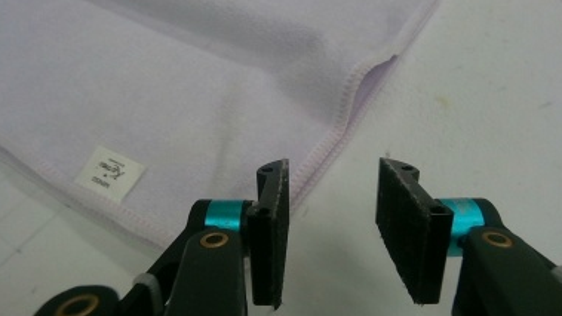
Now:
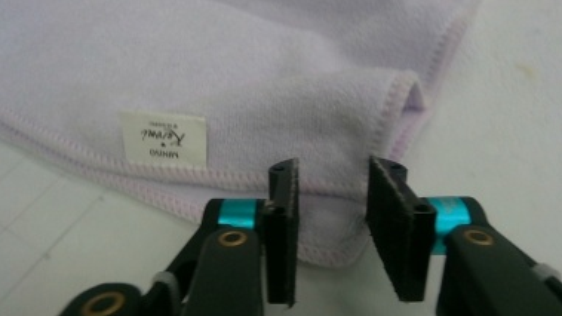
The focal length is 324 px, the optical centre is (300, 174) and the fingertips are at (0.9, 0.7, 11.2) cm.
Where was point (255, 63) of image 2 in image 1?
[205, 95]
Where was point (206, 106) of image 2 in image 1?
[159, 131]
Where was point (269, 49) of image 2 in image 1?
[218, 84]
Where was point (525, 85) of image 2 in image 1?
[439, 114]
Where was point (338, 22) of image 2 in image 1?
[278, 61]
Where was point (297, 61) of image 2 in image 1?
[239, 94]
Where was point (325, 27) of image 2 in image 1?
[268, 65]
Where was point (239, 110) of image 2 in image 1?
[186, 136]
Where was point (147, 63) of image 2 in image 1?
[118, 95]
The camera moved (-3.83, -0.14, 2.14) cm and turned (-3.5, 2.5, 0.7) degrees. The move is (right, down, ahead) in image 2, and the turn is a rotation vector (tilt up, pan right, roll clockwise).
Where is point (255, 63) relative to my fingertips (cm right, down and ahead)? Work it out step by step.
In image 1: (205, 95)
Lens distortion: small
Corrected for the turn = (205, 95) rotated by (3.5, -2.5, -0.7) degrees = (187, 74)
Disparity in x = 187 - 255 = -68 px
Pixels from centre = 187 - 300 = -113 px
Depth = (focal length × move right - pixels from centre × move ahead) / disparity = (324 × (-3.83) - (-113) × 2.14) / (-68) = (-1240.92 - (-241.82)) / (-68) = -999.1 / (-68) = 14.7 cm
Right of the camera = (x - centre x) × depth / focal length = (255 - 300) × 14.7 / 324 = -2.0 cm
Down from the camera = (y - centre y) × depth / focal length = (63 - 174) × 14.7 / 324 = -5.0 cm
From the fingertips = (right, down, depth) - fingertips = (-2.0, -5.0, 14.7) - (0.9, 0.7, 11.2) = (-2.9, -5.7, 3.5) cm
Between the fingers? no
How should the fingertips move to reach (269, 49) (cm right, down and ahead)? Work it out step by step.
In image 1: (218, 84)
Lens distortion: small
Corrected for the turn = (218, 84) rotated by (3.5, -2.5, -0.7) degrees = (200, 62)
Disparity in x = 200 - 269 = -69 px
Pixels from centre = 200 - 300 = -100 px
Depth = (focal length × move right - pixels from centre × move ahead) / disparity = (324 × (-3.83) - (-100) × 2.14) / (-69) = (-1240.92 - (-214)) / (-69) = -1026.92 / (-69) = 14.9 cm
Right of the camera = (x - centre x) × depth / focal length = (269 - 300) × 14.9 / 324 = -1.4 cm
Down from the camera = (y - centre y) × depth / focal length = (49 - 174) × 14.9 / 324 = -5.7 cm
From the fingertips = (right, down, depth) - fingertips = (-1.4, -5.7, 14.9) - (0.9, 0.7, 11.2) = (-2.3, -6.4, 3.7) cm
Between the fingers? no
